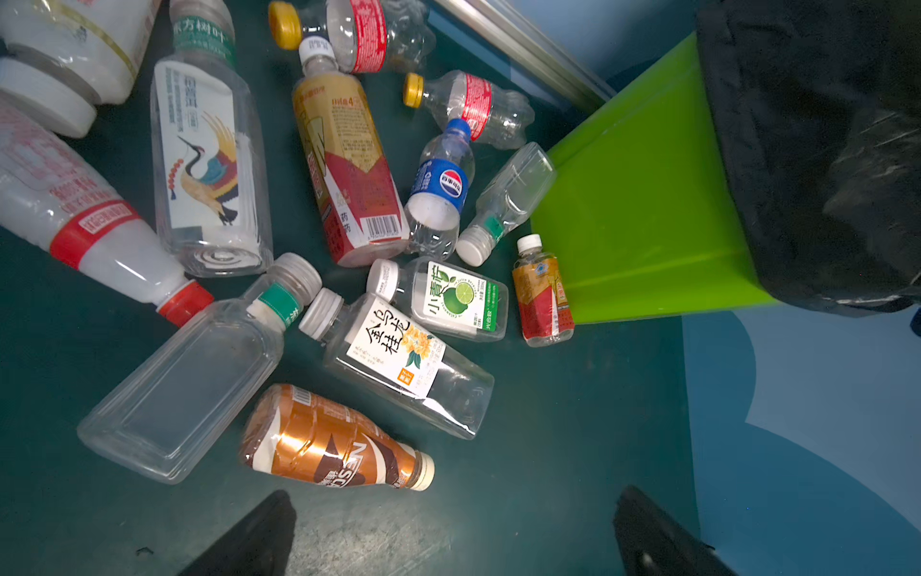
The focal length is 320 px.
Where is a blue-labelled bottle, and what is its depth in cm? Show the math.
Location: (446, 164)
Edges: (422, 255), (458, 118)
Size in pixels = √((458 − 422)² + (255 − 118)²) = 142 px
True size ≈ 15.0 cm
Depth = focal length × true size / size in pixels = 320 × 15.0 / 142 = 33.8 cm
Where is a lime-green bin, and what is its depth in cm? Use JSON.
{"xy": [634, 219], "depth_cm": 33.6}
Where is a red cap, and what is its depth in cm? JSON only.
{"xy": [190, 301], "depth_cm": 22.5}
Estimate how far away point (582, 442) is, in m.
0.48
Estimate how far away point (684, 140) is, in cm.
29.0
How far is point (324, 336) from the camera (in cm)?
26.6
